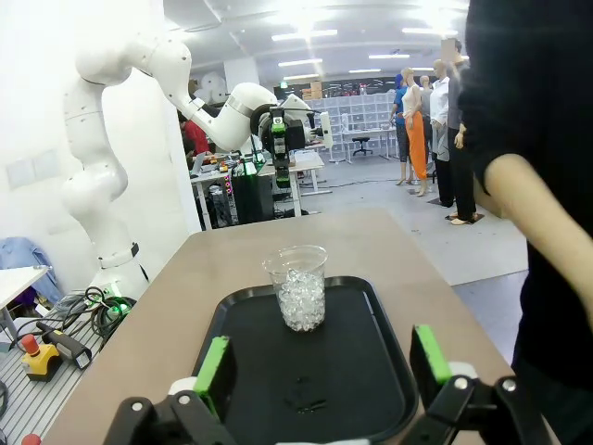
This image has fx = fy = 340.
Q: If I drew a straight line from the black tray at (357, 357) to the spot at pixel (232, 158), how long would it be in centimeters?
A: Approximately 323.1 centimeters
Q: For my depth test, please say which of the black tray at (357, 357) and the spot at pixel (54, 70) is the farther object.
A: The spot at pixel (54, 70)
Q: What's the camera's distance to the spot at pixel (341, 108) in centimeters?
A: Approximately 537.7 centimeters
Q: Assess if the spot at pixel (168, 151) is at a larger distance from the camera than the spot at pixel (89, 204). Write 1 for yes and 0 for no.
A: 1
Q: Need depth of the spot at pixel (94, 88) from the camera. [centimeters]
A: Approximately 67.7 centimeters
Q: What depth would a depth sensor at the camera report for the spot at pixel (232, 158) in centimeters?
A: Approximately 340.1 centimeters
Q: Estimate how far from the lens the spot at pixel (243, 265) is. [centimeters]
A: Approximately 71.6 centimeters
